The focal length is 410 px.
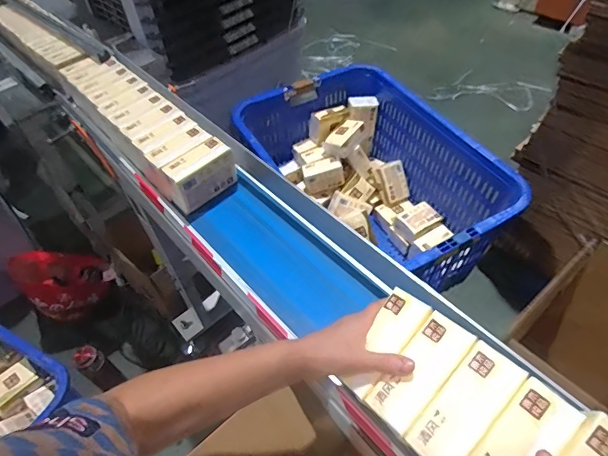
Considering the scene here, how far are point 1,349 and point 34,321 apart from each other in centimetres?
29.3

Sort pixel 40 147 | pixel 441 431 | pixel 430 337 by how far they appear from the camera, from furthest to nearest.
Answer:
1. pixel 40 147
2. pixel 430 337
3. pixel 441 431

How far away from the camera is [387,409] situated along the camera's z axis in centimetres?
40.0

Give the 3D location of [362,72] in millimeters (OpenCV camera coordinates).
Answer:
(176, -473, 1260)

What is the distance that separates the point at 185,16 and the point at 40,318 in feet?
3.634

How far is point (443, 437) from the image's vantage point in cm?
37.0

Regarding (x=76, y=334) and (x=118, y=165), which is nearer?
(x=118, y=165)

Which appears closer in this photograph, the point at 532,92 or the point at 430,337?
the point at 430,337

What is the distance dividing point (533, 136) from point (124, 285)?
54.62 inches

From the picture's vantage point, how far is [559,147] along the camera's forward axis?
3.903ft

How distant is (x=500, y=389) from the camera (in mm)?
377

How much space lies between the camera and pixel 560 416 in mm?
352

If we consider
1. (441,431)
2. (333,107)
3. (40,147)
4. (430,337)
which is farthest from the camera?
(333,107)

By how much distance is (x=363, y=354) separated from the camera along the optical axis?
42.1 centimetres

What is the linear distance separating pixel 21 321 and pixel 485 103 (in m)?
2.394

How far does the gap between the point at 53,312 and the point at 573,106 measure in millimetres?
1697

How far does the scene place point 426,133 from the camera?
1.201m

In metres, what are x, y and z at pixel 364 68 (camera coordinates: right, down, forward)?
(0.183, -0.481, 1.251)

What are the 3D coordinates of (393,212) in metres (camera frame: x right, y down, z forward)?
(0.278, -0.047, 1.287)

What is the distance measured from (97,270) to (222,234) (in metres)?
0.834

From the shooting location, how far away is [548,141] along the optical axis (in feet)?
3.954

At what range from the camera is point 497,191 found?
3.343 feet
